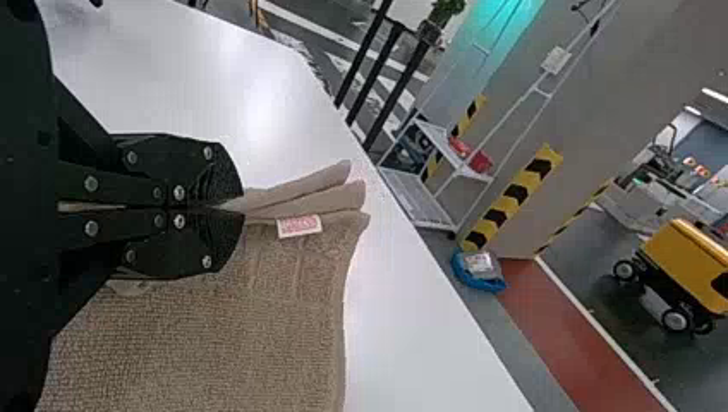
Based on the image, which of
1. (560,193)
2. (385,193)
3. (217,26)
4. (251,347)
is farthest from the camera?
(560,193)

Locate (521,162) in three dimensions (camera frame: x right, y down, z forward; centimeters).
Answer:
(88.7, -24.7, 217.7)

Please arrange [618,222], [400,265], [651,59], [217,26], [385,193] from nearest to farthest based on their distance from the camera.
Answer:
[400,265], [385,193], [217,26], [651,59], [618,222]

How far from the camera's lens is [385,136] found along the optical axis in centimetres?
314.2

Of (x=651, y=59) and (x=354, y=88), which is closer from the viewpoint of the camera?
(x=651, y=59)

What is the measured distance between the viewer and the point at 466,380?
1.213 feet

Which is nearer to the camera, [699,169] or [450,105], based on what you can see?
[450,105]

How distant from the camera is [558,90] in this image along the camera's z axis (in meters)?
2.027

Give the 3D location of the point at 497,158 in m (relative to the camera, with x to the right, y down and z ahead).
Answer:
(0.782, -0.280, 2.285)

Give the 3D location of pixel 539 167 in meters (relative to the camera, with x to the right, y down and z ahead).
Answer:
(0.951, -0.207, 2.073)

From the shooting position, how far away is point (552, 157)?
80.04 inches

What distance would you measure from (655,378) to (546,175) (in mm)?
1545

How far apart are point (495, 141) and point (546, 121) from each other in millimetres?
324

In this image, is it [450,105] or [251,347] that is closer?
[251,347]

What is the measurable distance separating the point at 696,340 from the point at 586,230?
144.0 centimetres

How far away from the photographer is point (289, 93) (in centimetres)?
72.0

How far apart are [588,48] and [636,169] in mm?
7184

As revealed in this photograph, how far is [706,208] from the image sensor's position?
27.124 feet

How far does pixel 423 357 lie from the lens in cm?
36.4

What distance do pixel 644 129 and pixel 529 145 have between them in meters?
0.729

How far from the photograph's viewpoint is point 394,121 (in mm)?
3395

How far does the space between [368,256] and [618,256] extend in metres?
4.675

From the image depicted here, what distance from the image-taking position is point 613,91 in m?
1.853
